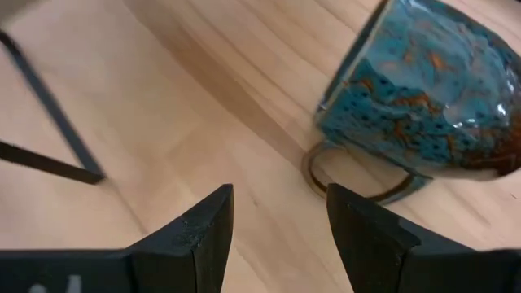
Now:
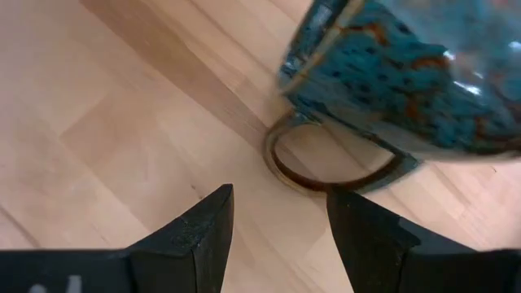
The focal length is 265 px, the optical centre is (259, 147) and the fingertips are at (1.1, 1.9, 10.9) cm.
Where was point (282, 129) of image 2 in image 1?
[315, 152]
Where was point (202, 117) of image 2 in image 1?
[259, 145]
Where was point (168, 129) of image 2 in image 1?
[235, 152]
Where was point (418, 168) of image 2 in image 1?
[428, 185]
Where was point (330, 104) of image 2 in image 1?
[344, 130]
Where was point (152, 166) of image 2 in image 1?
[222, 178]
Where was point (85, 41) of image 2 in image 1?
[182, 92]
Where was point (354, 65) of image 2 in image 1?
[356, 103]
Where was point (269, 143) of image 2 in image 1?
[305, 163]
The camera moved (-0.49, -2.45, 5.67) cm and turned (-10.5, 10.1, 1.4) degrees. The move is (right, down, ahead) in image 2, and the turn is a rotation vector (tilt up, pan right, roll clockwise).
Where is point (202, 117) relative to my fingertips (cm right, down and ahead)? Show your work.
Match in image 1: (259, 145)
Lens distortion: small
Without the rotation = (259, 145) rotated by (10.5, -10.1, -1.4) degrees = (211, 96)
Disparity in y = 96 − 117 = -21 px
Pixels from centre = 96 − 147 = -51 px
Depth = (focal length × move down − pixels from centre × move ahead) ÷ disparity = (265 × (-2.45) − (-51) × 5.67) ÷ (-21) = (-649.25 − (-289.17)) ÷ (-21) = -360.08 ÷ (-21) = 17.1 cm
Right of the camera = (x − centre x) × depth ÷ focal length = (202 − 259) × 17.1 ÷ 265 = -3.7 cm
Down from the camera = (y − centre y) × depth ÷ focal length = (117 − 147) × 17.1 ÷ 265 = -1.9 cm
From the fingertips = (right, down, depth) − fingertips = (-3.7, -1.9, 17.1) − (1.1, 1.9, 10.9) = (-4.8, -3.8, 6.2) cm
Is that point where the fingertips would close? no
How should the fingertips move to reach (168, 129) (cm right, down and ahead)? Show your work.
Match in image 1: (235, 152)
Lens distortion: small
Without the rotation = (235, 152) rotated by (10.5, -10.1, -1.4) degrees = (185, 103)
Disparity in y = 103 − 129 = -26 px
Pixels from centre = 103 − 147 = -44 px
Depth = (focal length × move down − pixels from centre × move ahead) ÷ disparity = (265 × (-2.45) − (-44) × 5.67) ÷ (-26) = (-649.25 − (-249.48)) ÷ (-26) = -399.77 ÷ (-26) = 15.4 cm
Right of the camera = (x − centre x) × depth ÷ focal length = (168 − 259) × 15.4 ÷ 265 = -5.3 cm
Down from the camera = (y − centre y) × depth ÷ focal length = (129 − 147) × 15.4 ÷ 265 = -1.0 cm
From the fingertips = (right, down, depth) − fingertips = (-5.3, -1.0, 15.4) − (1.1, 1.9, 10.9) = (-6.4, -2.9, 4.5) cm
Is that point where the fingertips would close? no
